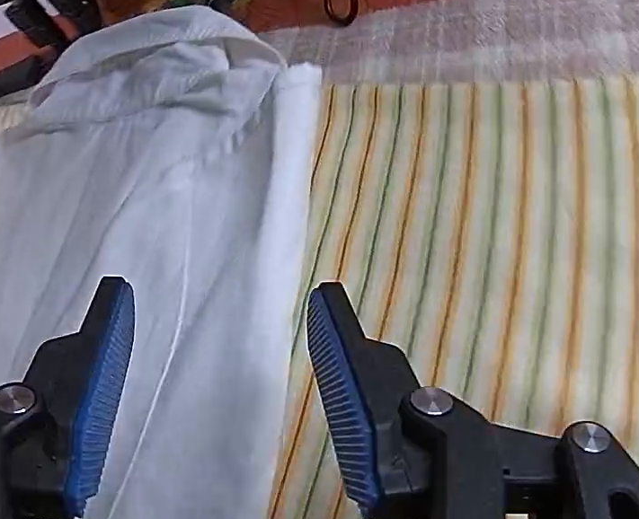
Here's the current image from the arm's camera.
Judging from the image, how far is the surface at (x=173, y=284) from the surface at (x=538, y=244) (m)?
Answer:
Roughly 0.13 m.
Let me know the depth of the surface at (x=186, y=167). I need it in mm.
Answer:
Roughly 219 mm.
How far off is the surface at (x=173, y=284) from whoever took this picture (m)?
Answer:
Roughly 0.20 m.
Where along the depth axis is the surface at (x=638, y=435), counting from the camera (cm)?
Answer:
Roughly 13 cm.
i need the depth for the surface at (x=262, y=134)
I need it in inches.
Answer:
Roughly 8 in.
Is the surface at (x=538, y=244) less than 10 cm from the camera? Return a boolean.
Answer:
False
